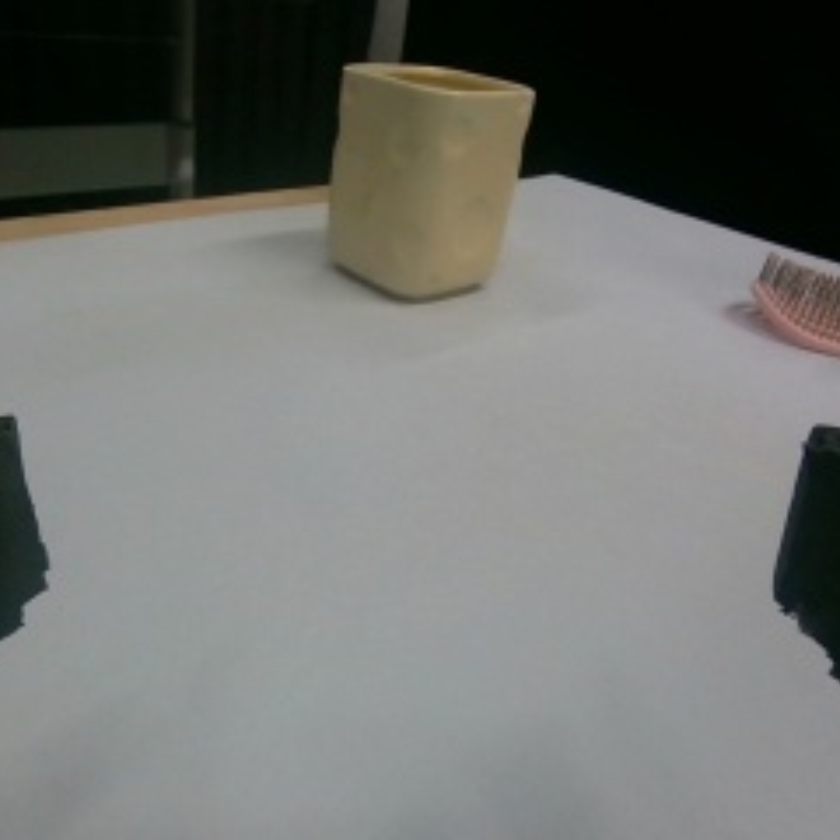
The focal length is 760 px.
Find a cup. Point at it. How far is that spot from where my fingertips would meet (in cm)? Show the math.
Where the fingertips would meet: at (401, 464), depth ≈ 11.2 cm
Cup: at (432, 120), depth ≈ 36.3 cm
Ahead = object depth − fingertip depth = 36.3 − 11.2 = 25.1 cm
Right of the fingertips ≈ 3.9 cm
Down from the fingertips ≈ -15.0 cm
Total distance = √(ahead² + right² + down²) = √(25.1² + 3.9² + (-15.0)²) = 29.5 cm
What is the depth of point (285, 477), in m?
0.26
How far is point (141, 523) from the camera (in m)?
0.23
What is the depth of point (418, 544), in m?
0.24
